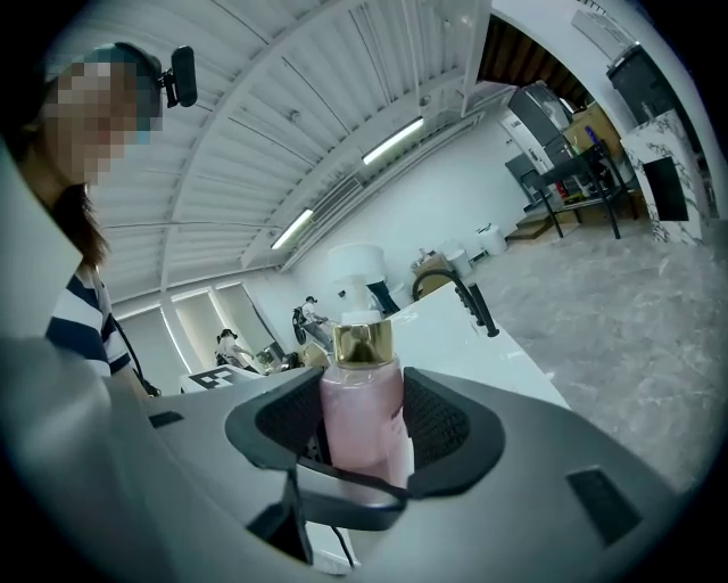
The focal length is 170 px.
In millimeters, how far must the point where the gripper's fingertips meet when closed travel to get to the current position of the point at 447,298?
1166

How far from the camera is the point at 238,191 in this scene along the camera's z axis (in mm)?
1793

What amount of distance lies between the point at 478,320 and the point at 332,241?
12.889ft

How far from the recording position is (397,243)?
3.65m

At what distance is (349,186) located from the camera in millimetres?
2984

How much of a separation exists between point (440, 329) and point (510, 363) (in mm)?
726

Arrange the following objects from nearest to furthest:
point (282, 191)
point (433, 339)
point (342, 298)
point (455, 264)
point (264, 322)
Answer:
point (433, 339)
point (282, 191)
point (455, 264)
point (264, 322)
point (342, 298)

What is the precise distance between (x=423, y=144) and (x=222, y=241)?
4.11 metres

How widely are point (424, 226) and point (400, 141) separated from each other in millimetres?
1779

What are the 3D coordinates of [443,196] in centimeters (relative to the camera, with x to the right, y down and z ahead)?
(164.3, -184.0, 314.0)

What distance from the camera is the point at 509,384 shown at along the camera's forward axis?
0.998 ft

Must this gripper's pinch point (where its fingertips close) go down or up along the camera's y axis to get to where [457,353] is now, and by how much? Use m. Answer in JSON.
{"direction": "down", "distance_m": 0.344}

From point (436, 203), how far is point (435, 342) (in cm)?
317.4

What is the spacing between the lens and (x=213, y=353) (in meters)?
2.33

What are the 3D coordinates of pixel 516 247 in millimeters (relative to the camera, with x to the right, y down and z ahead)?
(2582, -636, 2293)

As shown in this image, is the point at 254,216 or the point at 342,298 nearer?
the point at 254,216

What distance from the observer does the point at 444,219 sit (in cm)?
324.0

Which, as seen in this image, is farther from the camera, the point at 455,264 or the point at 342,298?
the point at 342,298

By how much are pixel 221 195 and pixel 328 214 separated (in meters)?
2.11

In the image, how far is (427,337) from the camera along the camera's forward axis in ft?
3.57

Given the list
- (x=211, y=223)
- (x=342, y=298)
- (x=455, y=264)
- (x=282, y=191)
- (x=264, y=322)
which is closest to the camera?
(x=211, y=223)

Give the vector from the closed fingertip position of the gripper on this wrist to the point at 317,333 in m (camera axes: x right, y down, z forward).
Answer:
(-0.942, 0.938, 3.337)

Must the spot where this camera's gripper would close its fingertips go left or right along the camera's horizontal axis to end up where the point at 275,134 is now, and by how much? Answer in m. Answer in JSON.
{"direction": "left", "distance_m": 0.961}

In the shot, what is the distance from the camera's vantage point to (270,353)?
128.31 inches

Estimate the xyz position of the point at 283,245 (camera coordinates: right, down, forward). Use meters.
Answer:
(-1.971, -0.990, 3.973)

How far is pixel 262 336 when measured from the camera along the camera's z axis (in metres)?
3.31

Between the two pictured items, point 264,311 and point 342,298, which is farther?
point 342,298
